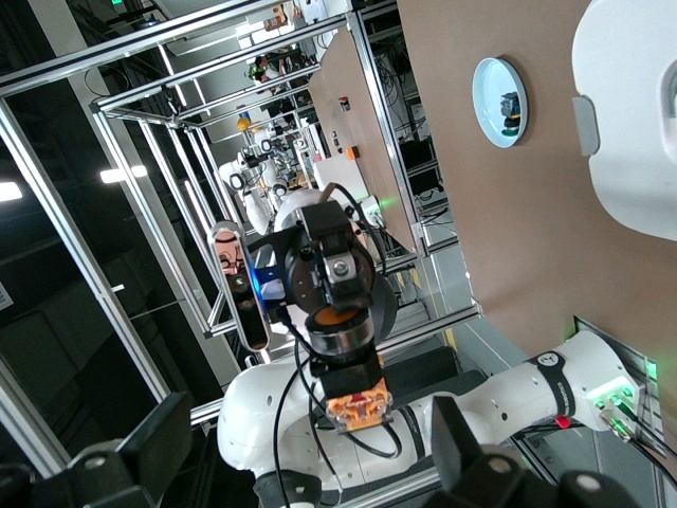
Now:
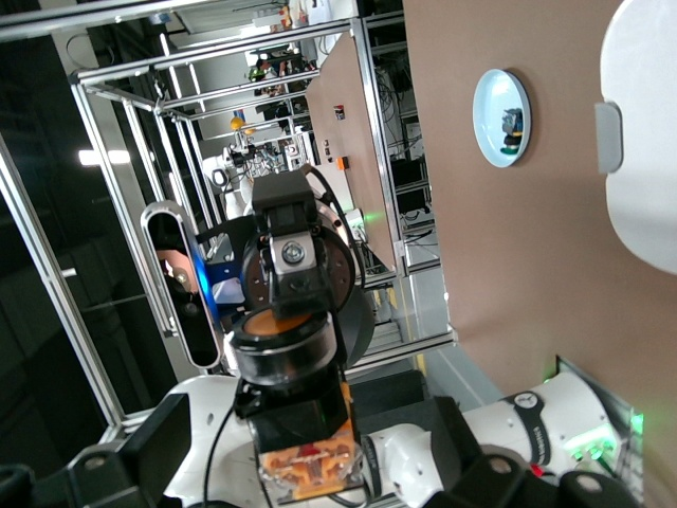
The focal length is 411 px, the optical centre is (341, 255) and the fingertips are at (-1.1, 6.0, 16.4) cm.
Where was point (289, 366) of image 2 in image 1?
[346, 343]
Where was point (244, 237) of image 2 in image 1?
[285, 247]
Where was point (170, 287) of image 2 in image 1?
[232, 289]
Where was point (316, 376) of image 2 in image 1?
[362, 349]
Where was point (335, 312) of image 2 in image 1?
[371, 306]
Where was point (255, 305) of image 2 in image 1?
[299, 300]
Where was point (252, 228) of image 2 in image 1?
[291, 240]
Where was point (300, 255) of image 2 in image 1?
[346, 269]
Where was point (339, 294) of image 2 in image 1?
[368, 291]
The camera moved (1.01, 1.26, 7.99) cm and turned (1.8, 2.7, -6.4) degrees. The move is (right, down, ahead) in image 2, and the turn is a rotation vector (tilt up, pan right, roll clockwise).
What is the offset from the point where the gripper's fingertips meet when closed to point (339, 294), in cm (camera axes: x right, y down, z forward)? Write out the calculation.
Match in image 1: (368, 291)
Lens distortion: small, but the parallax is too slight for a reliable depth
Estimated depth ≈ 23.1 cm
Right of the camera = (x − centre x) × depth / focal length = (339 − 341) × 23.1 / 411 = -0.1 cm
Down from the camera = (y − centre y) × depth / focal length = (294 − 255) × 23.1 / 411 = 2.2 cm
Offset = (right, down, depth) − fingertips = (-0.1, 2.2, 23.1) − (-1.1, 6.0, 16.4) = (1.0, -3.8, 6.7) cm
Between the fingers? no
